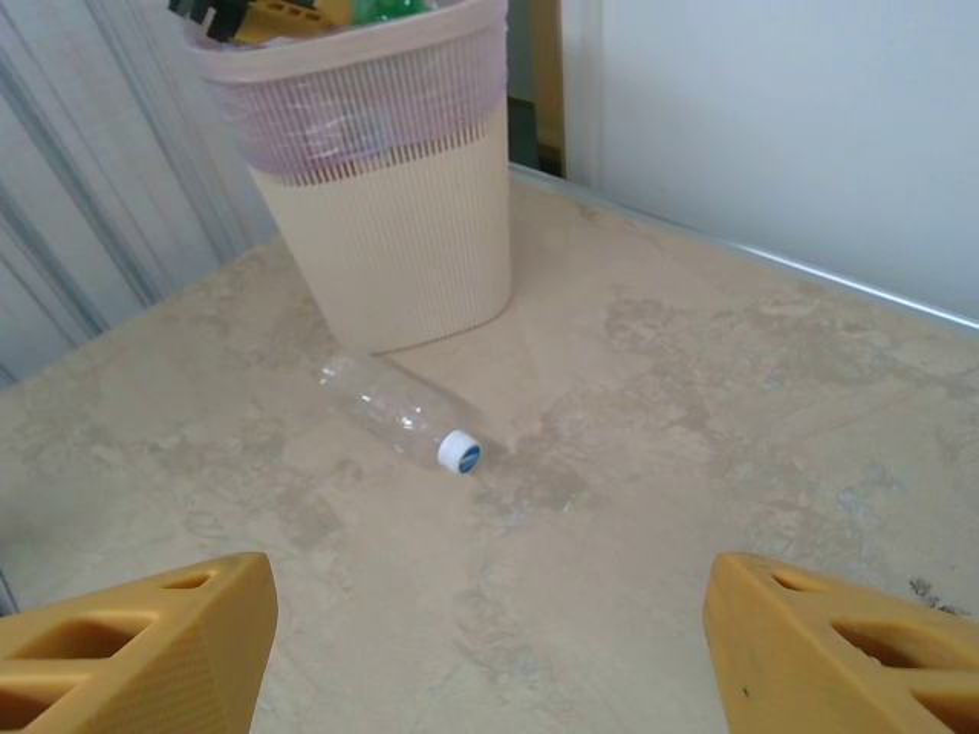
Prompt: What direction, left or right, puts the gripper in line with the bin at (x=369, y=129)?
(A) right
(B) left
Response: (B)

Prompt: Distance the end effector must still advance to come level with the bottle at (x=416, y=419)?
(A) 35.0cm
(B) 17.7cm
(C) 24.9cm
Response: (A)

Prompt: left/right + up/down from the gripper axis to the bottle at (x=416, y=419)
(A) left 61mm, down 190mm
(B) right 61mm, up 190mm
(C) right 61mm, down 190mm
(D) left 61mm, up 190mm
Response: (A)

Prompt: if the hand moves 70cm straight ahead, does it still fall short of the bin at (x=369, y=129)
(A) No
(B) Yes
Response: (A)

